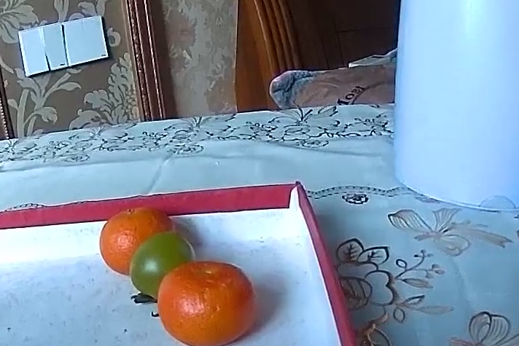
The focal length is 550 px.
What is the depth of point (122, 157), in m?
0.527
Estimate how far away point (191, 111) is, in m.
1.250
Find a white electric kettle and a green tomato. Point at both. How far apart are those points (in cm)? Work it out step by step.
White electric kettle: pixel (494, 101), depth ≈ 32.8 cm
Green tomato: pixel (166, 249), depth ≈ 26.9 cm
Offset across the image ≈ 23.4 cm
Depth offset = 32.8 - 26.9 = 5.9 cm
Straight-line distance = √(offset across the image² + depth offset²) = √(23.4² + 5.9²) = 24.1 cm
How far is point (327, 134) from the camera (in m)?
0.539
